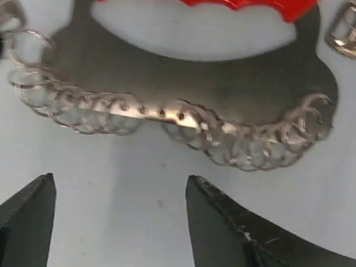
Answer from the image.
The segment joining the surface at x=338, y=251 and the surface at x=269, y=88 has a length of 9 cm.
As for the surface at x=276, y=104 and the surface at x=213, y=219, the farther away is the surface at x=276, y=104.
From where the picture was taken, the surface at x=308, y=39 is about 20 cm away.
The surface at x=338, y=251 lies at roughly 21 cm from the camera.
The distance from the camera to the surface at x=314, y=77 is 20 cm.
Along the camera's viewing axis, the surface at x=170, y=20 is 21 cm out.
The straight-line distance between the surface at x=276, y=104 and the surface at x=314, y=77 is 2 cm.
The range from the camera to the surface at x=269, y=88 is 20 cm.
